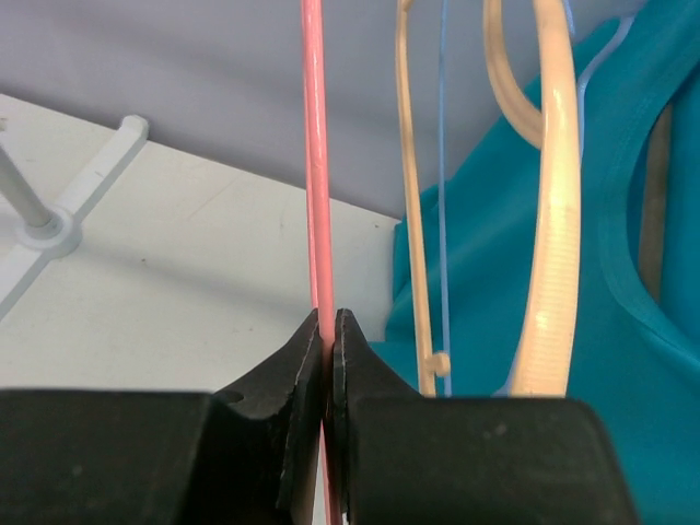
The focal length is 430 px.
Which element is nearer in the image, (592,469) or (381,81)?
(592,469)

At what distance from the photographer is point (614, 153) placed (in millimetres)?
259

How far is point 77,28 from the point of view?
18.60 inches

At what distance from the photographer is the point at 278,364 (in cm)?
9.2

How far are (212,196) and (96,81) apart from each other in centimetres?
20.0

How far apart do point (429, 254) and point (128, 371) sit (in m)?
0.356

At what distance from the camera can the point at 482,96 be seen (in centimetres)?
44.2

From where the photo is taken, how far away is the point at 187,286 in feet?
1.663

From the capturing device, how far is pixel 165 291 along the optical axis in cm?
49.9

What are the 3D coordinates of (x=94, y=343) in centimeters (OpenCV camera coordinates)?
(-27.6, 8.1, 45.9)

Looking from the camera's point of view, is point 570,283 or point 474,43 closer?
point 570,283

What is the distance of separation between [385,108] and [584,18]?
21.5 cm

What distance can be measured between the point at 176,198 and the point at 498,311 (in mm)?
417

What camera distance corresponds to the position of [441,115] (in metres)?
0.462

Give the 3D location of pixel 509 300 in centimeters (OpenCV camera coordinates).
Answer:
(12.4, 2.4, 33.5)

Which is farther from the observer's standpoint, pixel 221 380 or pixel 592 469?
pixel 221 380

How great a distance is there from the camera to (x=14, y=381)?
0.428 m
